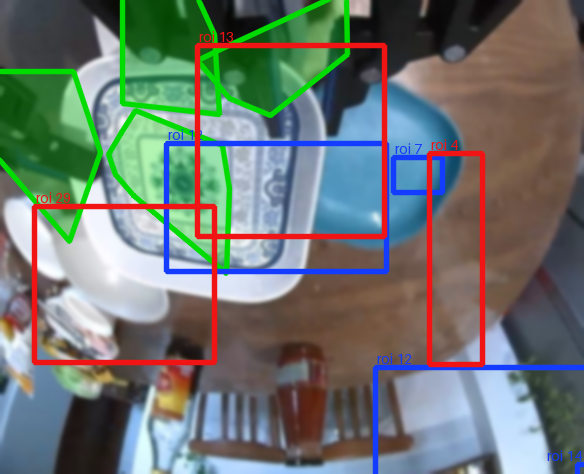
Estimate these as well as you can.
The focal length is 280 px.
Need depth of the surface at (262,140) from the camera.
0.130 metres
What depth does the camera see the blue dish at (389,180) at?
0.213 metres
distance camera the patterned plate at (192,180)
0.145 metres
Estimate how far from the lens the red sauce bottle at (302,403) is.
0.317 metres
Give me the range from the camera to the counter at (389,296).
0.320 metres
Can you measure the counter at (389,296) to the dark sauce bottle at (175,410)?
0.325 metres
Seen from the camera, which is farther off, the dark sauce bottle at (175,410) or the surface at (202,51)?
The dark sauce bottle at (175,410)
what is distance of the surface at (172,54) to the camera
0.064 metres
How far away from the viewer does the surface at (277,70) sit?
0.079 metres
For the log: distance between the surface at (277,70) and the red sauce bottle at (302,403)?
0.365 metres
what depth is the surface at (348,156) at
0.203 metres
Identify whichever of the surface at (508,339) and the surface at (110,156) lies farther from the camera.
The surface at (508,339)
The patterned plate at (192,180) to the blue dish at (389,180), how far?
0.153 metres
